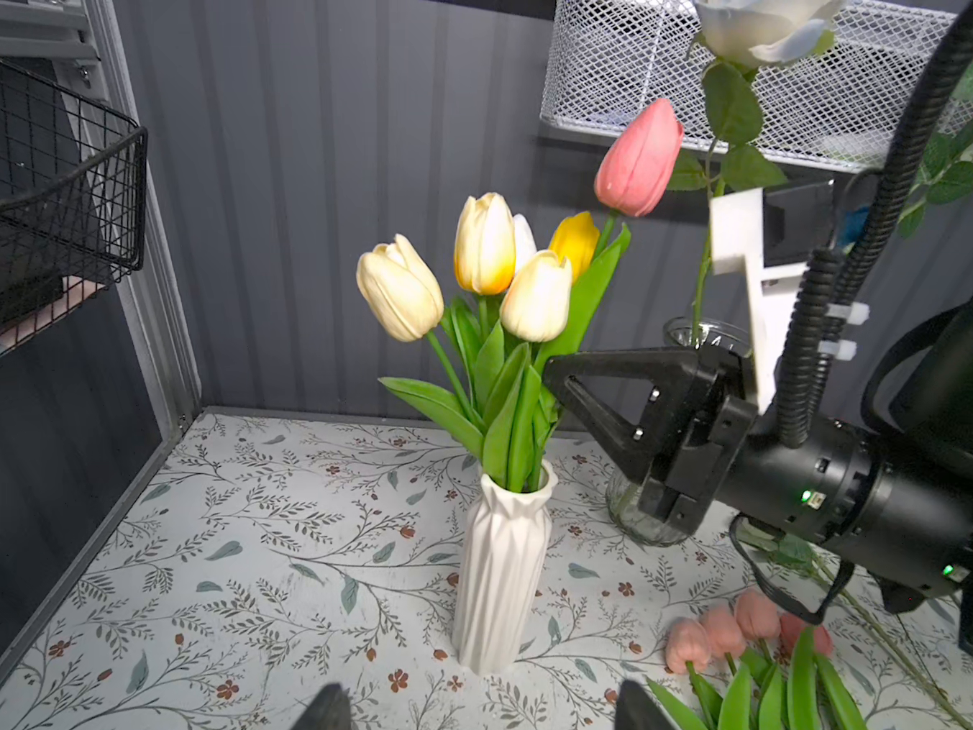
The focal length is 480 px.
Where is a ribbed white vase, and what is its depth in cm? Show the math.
Location: (508, 519)
Opposite edges: (463, 559), (541, 571)
Size in the image = sqrt((541 - 463)^2 + (571 - 559)^2) = 79 px
True size: about 5.5 cm
Distance = focal length * true size / size in the image = 480 * 5.5 / 79 = 33.4 cm
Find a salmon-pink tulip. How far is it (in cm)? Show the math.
Location: (638, 163)
Opposite edges: (613, 143), (673, 168)
Size in the image = sqrt((673 - 613)^2 + (168 - 143)^2) = 65 px
True size: about 3.0 cm
Distance = focal length * true size / size in the image = 480 * 3.0 / 65 = 22.2 cm
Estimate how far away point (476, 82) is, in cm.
48.0
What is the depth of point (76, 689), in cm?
35.1
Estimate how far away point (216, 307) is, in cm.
59.0
